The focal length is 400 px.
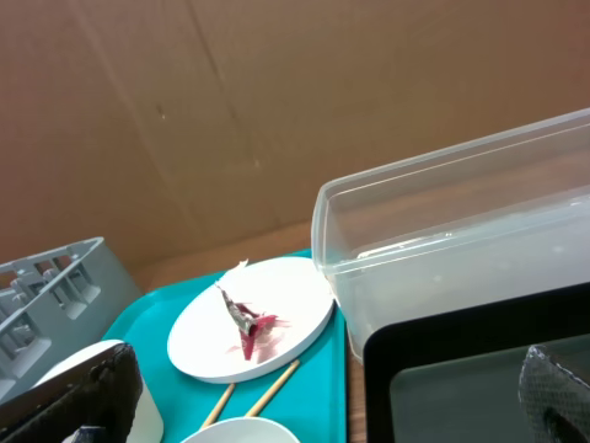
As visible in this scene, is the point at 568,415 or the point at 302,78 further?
the point at 302,78

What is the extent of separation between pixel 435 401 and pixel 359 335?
0.079 metres

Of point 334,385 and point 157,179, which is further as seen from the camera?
point 157,179

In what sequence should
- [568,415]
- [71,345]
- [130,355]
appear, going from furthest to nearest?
[71,345] > [130,355] > [568,415]

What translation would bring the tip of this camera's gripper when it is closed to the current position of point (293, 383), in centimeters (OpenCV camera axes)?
(-0.9, 10.3, 24.7)

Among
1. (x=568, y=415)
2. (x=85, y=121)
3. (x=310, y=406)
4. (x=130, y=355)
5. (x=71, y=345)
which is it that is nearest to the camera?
(x=568, y=415)

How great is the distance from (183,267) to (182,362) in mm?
281

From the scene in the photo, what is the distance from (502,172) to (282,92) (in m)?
0.310

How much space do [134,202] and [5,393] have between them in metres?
0.335

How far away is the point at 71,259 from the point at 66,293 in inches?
4.59

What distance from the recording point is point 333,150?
591 mm

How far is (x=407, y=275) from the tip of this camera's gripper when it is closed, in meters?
0.214

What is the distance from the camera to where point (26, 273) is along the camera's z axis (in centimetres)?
62.3

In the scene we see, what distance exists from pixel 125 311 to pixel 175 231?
0.177 metres

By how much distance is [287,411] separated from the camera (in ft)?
1.041

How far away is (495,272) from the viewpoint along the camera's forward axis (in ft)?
0.945

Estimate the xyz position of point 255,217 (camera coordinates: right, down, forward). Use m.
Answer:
(-0.063, -0.007, 0.656)

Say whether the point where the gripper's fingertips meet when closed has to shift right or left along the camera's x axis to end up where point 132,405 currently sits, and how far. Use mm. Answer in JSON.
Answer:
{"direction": "left", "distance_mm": 46}

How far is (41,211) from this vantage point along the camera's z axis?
698 mm

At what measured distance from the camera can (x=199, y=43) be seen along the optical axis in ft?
1.789

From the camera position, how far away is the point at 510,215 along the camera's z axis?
0.438 meters

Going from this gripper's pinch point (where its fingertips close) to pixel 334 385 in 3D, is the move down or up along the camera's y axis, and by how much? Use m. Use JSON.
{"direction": "down", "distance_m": 0.098}

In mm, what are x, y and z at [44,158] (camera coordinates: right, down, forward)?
(-386, -98, 651)

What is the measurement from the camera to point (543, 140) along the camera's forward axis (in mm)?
406

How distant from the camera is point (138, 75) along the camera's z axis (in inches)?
22.58

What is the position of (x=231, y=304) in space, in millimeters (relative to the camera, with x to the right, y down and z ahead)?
(-60, 81, 396)

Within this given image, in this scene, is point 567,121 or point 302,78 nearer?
point 567,121
